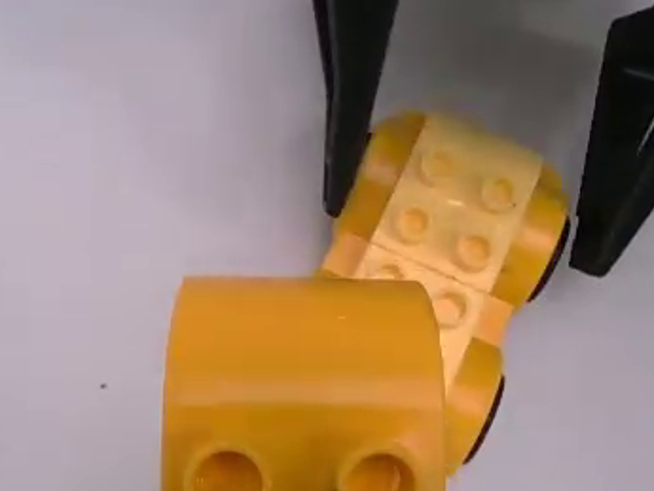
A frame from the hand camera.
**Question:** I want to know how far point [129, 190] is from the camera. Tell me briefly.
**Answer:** It's about 22.4 centimetres away.

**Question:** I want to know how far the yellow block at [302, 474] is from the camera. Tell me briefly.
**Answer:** It's about 8.2 centimetres away.

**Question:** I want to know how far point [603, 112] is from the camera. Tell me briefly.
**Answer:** It's about 20.7 centimetres away.

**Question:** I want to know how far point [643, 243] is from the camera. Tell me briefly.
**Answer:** It's about 22.7 centimetres away.

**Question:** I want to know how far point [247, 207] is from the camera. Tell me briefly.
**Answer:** It's about 22.4 centimetres away.

